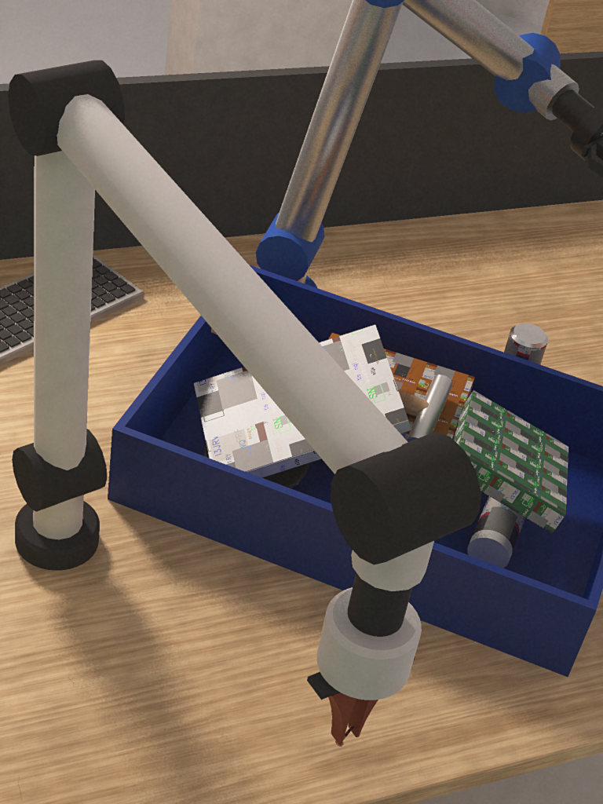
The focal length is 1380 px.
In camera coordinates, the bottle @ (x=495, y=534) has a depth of 1.70 m.
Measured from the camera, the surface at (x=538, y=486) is 1.62 m away.
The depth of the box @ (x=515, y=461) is 1.65 m.
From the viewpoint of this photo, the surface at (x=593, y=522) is 1.82 m away.
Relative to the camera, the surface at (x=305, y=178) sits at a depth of 1.91 m.
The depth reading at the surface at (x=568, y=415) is 1.88 m.
